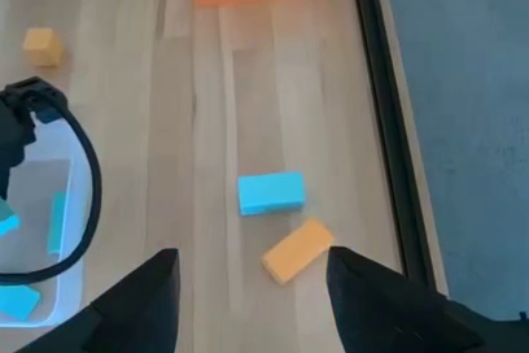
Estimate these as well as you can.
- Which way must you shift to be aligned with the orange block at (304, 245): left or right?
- right
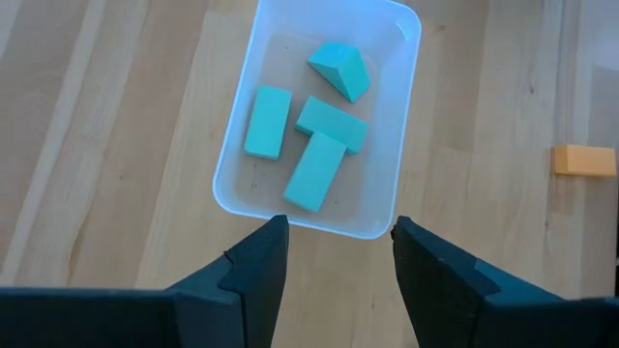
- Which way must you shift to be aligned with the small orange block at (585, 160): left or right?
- right
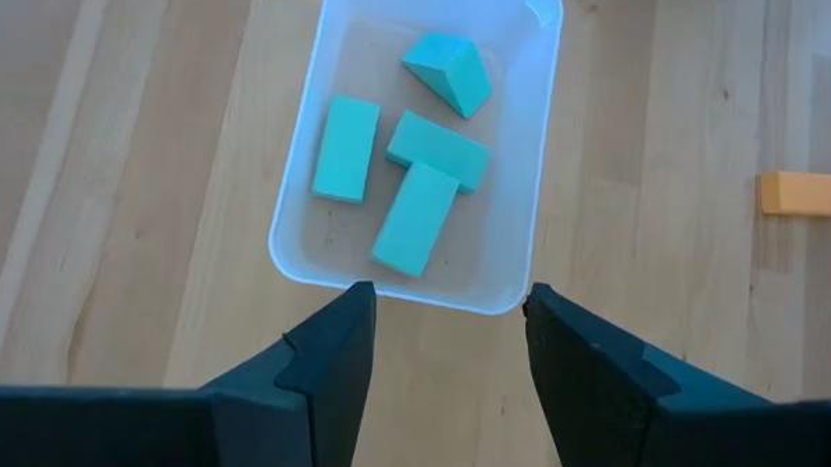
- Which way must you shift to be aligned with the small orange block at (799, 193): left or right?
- right
